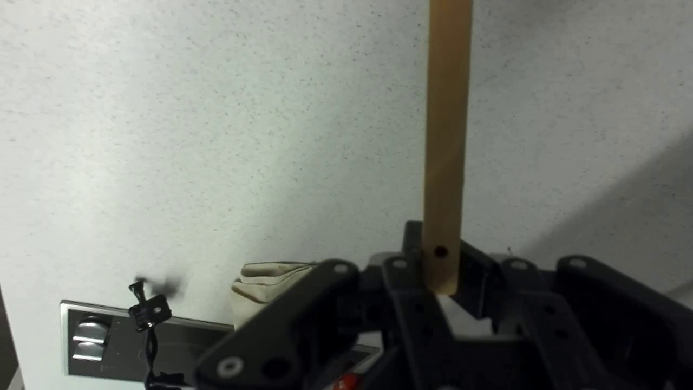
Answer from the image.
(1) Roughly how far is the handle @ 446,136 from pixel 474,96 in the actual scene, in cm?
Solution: 24.5 centimetres.
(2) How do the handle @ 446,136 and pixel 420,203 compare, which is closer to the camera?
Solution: The handle @ 446,136.
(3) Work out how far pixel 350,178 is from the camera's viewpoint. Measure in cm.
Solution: 40.6 centimetres.
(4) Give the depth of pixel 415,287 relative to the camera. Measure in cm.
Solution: 10.8 centimetres.
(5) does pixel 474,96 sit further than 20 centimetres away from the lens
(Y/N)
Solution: Y.
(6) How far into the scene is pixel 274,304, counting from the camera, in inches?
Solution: 4.1 inches.
